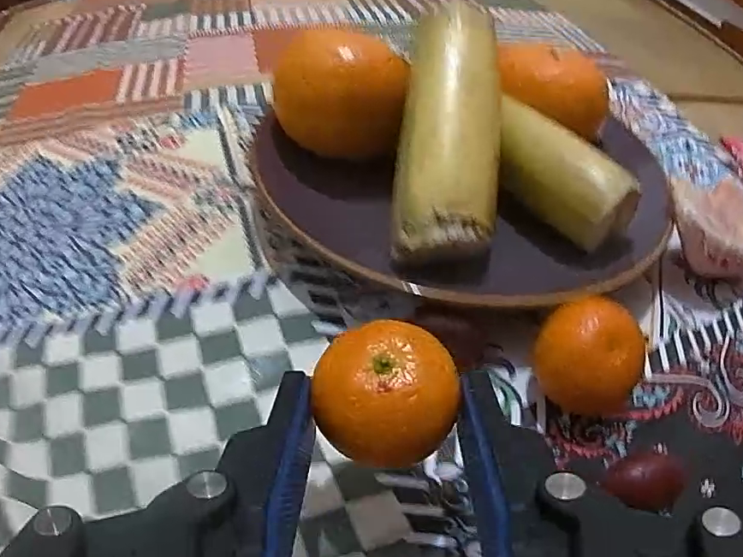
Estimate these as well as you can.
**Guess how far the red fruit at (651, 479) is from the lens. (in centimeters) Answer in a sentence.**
The red fruit at (651, 479) appears at a camera distance of 13.2 cm.

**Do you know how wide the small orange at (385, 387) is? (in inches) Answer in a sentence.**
To grasp the small orange at (385, 387), the gripper must open about 1.2 in.

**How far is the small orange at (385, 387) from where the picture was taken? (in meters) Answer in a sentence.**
The small orange at (385, 387) appears at a camera distance of 0.105 m.

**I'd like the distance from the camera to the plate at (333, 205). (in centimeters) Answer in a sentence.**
The plate at (333, 205) sits 21.5 cm from the camera.

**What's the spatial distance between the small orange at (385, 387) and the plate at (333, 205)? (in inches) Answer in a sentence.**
The actual distance between the small orange at (385, 387) and the plate at (333, 205) is close to 4.8 in.

